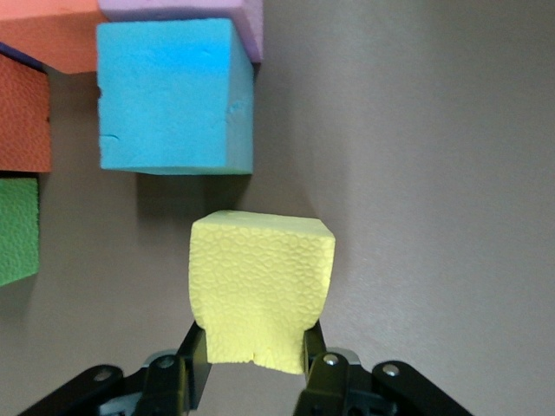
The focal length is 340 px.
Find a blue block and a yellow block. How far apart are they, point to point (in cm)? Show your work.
Blue block: pixel (176, 80), depth ≈ 13.9 cm
Yellow block: pixel (261, 266), depth ≈ 13.3 cm
Gap across the image ≈ 8.5 cm
Depth gap = 13.9 − 13.3 = 0.6 cm
Total distance = √(gap across the image² + depth gap²) = √(8.5² + 0.6²) = 8.5 cm
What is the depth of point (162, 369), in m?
0.112
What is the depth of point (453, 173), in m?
0.191
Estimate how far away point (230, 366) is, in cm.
20.5
